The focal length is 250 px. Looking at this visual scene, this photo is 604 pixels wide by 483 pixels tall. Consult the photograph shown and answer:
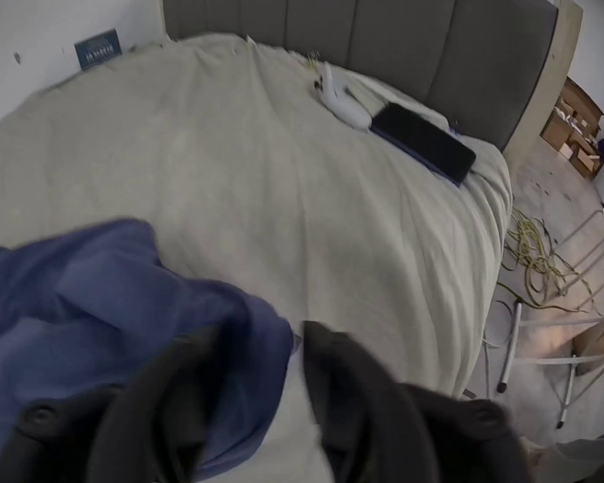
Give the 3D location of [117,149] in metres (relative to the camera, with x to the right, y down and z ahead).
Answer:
(-0.232, -0.114, 0.239)

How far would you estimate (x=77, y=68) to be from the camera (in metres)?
0.479

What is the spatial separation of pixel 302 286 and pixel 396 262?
0.087m

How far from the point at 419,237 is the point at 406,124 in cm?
20.0

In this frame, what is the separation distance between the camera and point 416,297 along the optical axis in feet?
0.643

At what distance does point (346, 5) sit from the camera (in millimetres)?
296

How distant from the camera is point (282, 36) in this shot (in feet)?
1.335

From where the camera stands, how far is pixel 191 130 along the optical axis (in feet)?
0.886

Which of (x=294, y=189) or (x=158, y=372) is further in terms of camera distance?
(x=294, y=189)

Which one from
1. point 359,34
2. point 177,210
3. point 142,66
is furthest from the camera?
point 142,66

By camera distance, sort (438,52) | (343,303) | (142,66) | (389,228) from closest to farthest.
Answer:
1. (343,303)
2. (389,228)
3. (438,52)
4. (142,66)

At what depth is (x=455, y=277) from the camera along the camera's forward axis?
210mm

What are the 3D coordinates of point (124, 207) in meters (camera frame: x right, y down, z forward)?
(-0.174, -0.031, 0.201)

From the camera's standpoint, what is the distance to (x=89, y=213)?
0.188m

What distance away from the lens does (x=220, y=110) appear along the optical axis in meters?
0.298

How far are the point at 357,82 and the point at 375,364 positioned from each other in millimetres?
431

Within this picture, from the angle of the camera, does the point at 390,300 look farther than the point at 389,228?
No

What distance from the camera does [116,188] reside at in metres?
0.210

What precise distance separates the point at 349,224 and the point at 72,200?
29.9 centimetres

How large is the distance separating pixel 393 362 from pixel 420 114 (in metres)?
0.352

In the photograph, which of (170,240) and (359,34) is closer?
(170,240)

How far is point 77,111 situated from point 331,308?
53.3 centimetres

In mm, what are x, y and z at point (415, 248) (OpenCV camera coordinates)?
(107, 9, 222)
